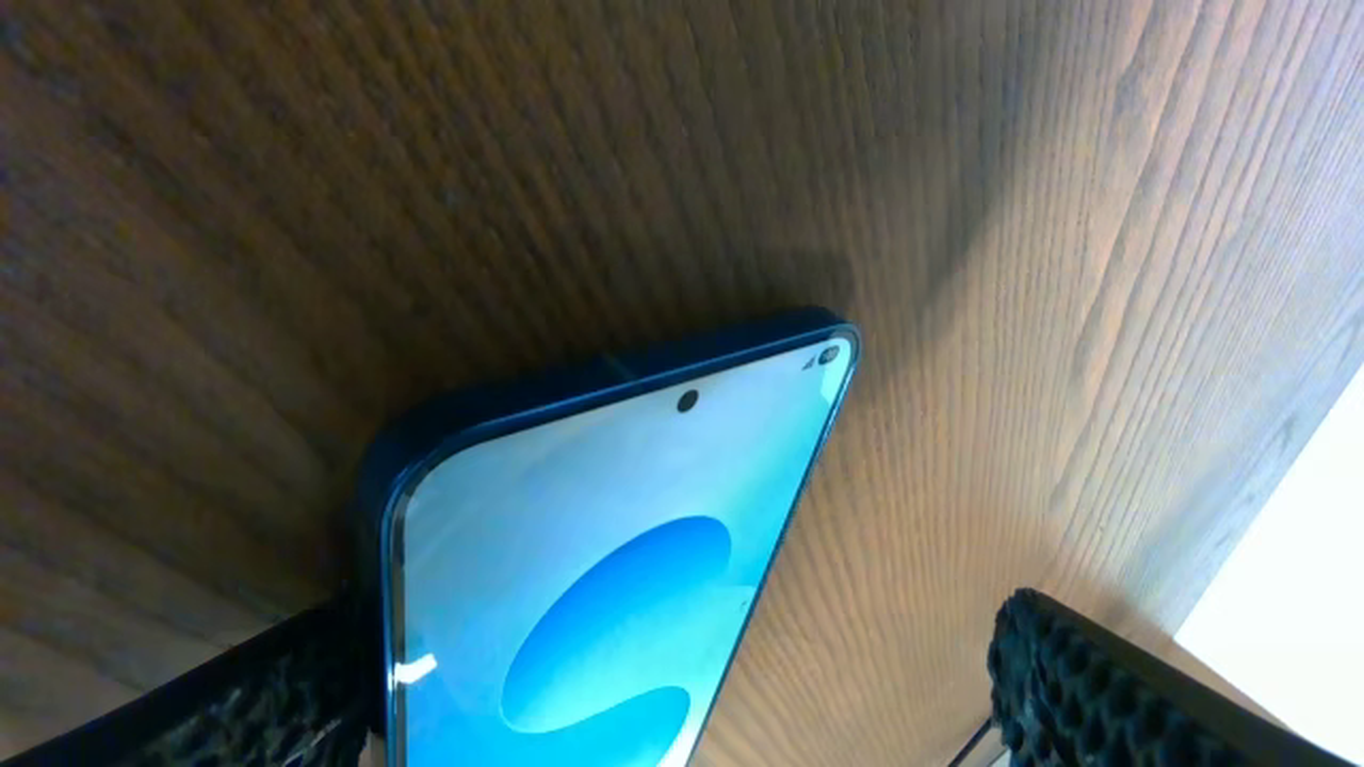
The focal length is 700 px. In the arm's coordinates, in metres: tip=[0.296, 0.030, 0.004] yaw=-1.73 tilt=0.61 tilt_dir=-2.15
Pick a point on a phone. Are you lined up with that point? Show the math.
Phone: at (580, 493)
Spot straight below the gripper: (634, 561)
Error right in the picture ≈ -0.007 m
Error up in the picture ≈ 0.019 m
Picture right, in the arm's axes = (cos(yaw), sin(yaw)) = (cos(-1.73), sin(-1.73)) = (-0.159, -0.987)
Picture up, in the arm's axes = (-sin(yaw), cos(yaw)) = (0.987, -0.159)
Move = error right * picture right + error up * picture up = -0.007 * (-0.159, -0.987) + 0.019 * (0.987, -0.159) = (0.020, 0.004) m
New position = tip + move = (0.296, 0.030) + (0.020, 0.004) = (0.316, 0.034) m
Length of the move = sqrt(0.020^2 + 0.004^2) = 0.02040 m
Lined up (within 0.02 m)? 0.02040 >= 0.02, so no
